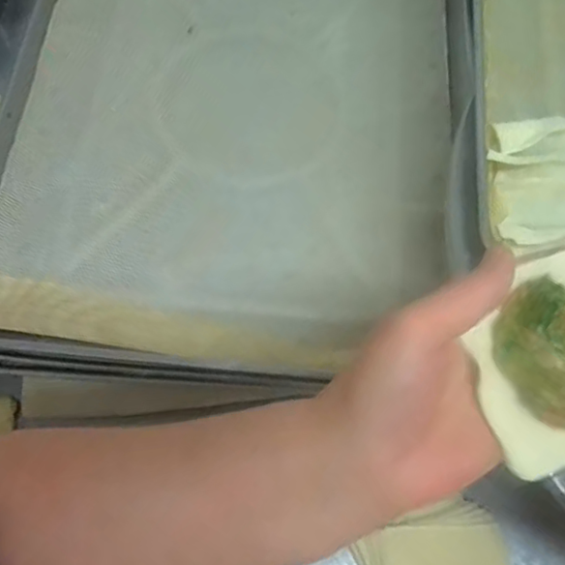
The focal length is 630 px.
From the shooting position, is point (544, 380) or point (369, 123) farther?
point (369, 123)

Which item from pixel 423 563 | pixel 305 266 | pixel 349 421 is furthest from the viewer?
pixel 305 266

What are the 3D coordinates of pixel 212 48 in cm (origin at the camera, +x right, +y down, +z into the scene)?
(-7.1, -23.7, 64.3)

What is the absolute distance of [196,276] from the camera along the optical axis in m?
0.527

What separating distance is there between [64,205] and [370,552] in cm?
37.5

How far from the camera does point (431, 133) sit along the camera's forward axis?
599 millimetres

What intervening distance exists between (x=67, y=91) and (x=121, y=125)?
0.059m

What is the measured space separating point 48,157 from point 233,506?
0.400 m

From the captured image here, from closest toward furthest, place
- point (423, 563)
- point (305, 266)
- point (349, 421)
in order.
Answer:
point (349, 421)
point (423, 563)
point (305, 266)

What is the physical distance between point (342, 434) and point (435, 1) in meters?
0.565

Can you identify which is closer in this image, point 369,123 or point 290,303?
point 290,303

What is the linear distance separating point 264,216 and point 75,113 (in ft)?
0.645

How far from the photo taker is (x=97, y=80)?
597 mm

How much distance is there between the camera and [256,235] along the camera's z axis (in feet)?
1.797

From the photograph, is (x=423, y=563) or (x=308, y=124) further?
(x=308, y=124)

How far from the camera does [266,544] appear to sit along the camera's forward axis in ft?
0.879

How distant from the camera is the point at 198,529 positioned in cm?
26.8

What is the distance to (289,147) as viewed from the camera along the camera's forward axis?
0.596 m

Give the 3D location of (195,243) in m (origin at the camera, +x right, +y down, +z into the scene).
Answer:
(-0.074, -0.034, 0.543)

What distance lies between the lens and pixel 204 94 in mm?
613

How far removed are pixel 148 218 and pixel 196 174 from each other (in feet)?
0.206

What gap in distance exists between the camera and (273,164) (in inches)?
23.12

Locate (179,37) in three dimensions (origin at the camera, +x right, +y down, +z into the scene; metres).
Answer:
(-0.103, -0.246, 0.638)
